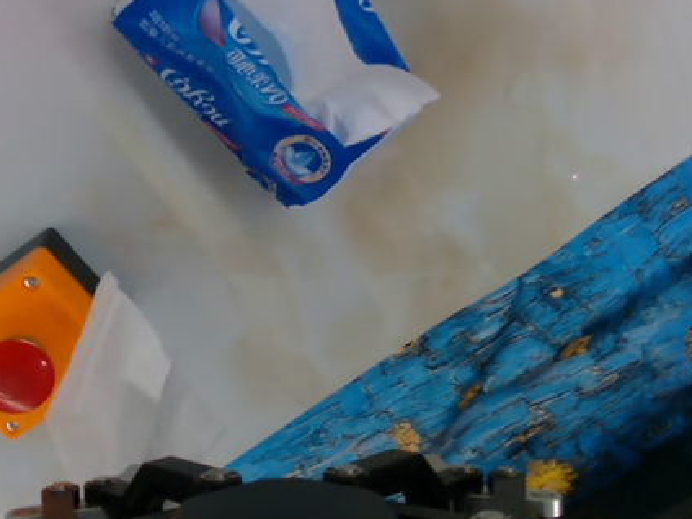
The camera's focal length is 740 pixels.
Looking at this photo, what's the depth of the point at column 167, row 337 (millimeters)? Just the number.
457

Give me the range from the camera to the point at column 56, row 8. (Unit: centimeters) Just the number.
37.1

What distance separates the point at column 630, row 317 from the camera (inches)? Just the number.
20.6

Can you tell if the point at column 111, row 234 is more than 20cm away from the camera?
Yes.

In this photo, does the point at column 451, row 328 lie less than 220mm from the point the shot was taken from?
No.

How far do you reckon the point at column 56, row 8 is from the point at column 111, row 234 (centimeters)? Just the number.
12.5

